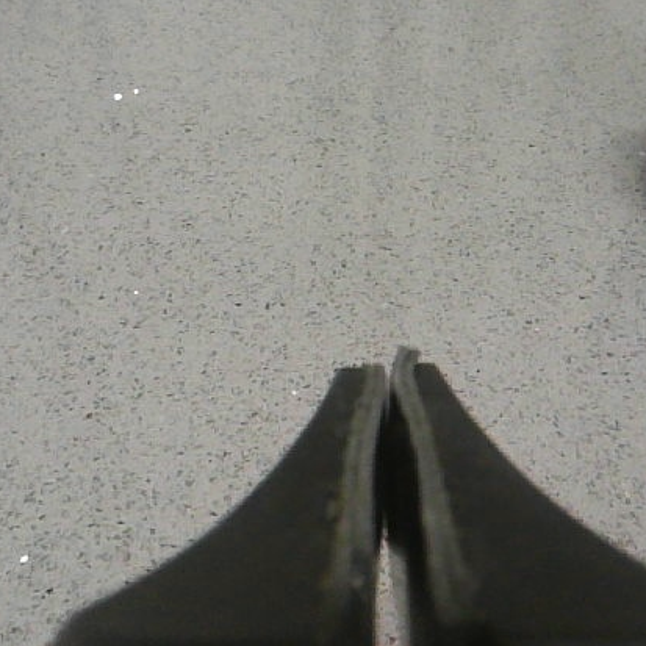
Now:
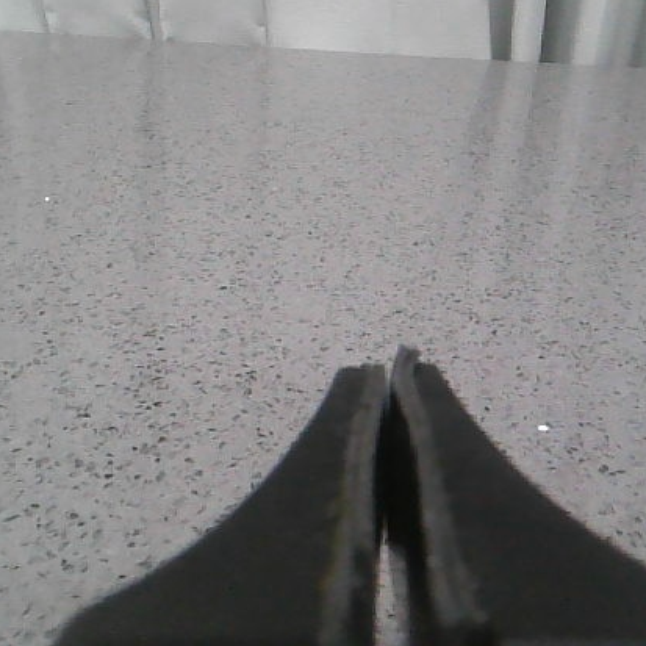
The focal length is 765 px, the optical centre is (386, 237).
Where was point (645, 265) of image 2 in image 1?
[475, 294]
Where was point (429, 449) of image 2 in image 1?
on the gripper
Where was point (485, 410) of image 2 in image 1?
hidden
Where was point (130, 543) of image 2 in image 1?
out of view
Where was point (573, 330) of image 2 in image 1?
hidden
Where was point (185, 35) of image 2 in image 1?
out of view
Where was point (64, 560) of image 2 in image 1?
out of view
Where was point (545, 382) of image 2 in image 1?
hidden
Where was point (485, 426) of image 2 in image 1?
hidden
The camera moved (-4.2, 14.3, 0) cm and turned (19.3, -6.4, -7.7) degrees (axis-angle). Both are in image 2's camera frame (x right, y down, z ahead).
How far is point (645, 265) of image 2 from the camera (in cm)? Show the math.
Match in image 1: (475, 294)
Lens distortion: small
Without the rotation = (475, 294) rotated by (-19.3, 6.4, 7.7) degrees = (548, 594)
Parallax in y = 594 - 265 = 329 px
Pixels from centre = 594 - 237 = 357 px
Depth = (focal length × move down - pixels from centre × move ahead) / parallax = (765 × 14.3 - 357 × 0) / 329 = (10939.5 - 0) / 329 = 10939.5 / 329 = 33.3 cm
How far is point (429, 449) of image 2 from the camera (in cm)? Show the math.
Match in image 1: it moves with the camera, so can't triangulate
Depth ≈ 8.9 cm
